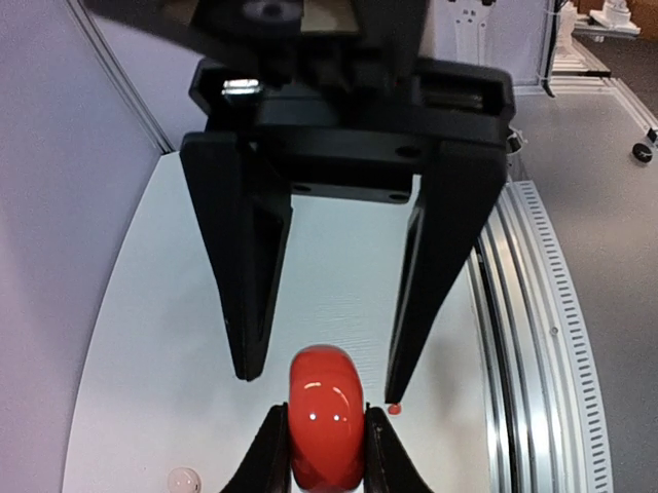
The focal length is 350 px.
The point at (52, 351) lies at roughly 48.9 centimetres from the camera.
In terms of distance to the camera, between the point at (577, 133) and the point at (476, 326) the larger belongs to the point at (577, 133).
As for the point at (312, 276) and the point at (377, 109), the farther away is the point at (312, 276).
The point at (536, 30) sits 59.9 centimetres from the camera.
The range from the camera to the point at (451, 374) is 41.7 centimetres.
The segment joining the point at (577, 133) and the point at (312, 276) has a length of 63.2 centimetres.
